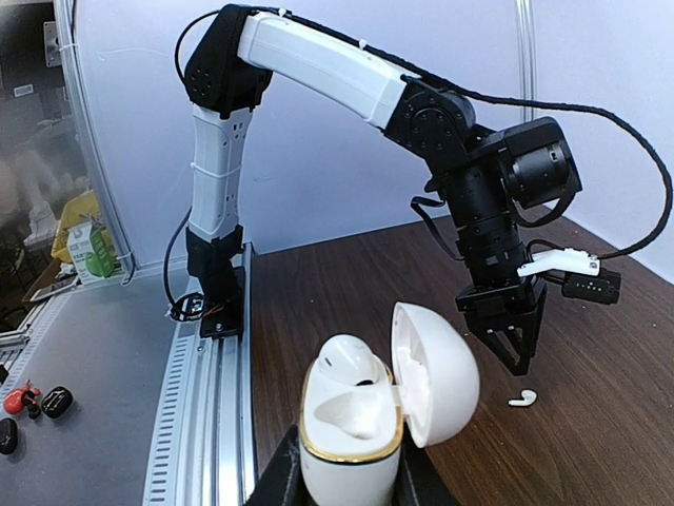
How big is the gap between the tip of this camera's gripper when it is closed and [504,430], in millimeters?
308

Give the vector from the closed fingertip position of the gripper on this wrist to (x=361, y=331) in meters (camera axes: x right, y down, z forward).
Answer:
(0.026, 0.058, 0.395)

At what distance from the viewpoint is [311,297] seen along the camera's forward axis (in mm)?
575

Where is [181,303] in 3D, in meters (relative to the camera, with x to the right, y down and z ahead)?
(-0.289, 0.095, 0.597)

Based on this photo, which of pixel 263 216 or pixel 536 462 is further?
pixel 263 216

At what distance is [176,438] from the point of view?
346mm

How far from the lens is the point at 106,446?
0.329 metres

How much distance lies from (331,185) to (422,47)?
36.6 centimetres

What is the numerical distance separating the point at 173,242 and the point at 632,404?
2.795 feet

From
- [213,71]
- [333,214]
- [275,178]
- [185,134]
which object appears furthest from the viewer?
[333,214]

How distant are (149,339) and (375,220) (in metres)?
0.544

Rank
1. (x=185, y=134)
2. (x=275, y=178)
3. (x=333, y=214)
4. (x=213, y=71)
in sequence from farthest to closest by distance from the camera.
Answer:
(x=333, y=214) > (x=275, y=178) > (x=185, y=134) > (x=213, y=71)

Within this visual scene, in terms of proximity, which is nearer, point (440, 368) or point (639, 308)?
point (440, 368)

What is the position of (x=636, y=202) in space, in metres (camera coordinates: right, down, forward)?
(0.572, -0.092, 0.525)

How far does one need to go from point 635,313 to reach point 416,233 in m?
0.454

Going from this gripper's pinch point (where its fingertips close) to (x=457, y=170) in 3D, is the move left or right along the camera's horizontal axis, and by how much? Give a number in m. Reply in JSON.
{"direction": "right", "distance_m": 0.096}

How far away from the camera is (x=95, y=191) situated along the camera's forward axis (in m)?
0.637

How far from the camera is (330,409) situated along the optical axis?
7.3cm

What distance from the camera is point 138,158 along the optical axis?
64.2 centimetres

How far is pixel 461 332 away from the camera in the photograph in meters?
0.460

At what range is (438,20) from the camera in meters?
0.649

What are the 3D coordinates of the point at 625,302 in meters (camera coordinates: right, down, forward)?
(0.448, 0.081, 0.438)

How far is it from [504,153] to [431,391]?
25.6cm

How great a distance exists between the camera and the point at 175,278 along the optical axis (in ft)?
2.238

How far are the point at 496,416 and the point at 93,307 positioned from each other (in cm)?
74.5

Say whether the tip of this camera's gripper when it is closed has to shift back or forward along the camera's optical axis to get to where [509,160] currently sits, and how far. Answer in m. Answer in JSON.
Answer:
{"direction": "forward", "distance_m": 0.179}
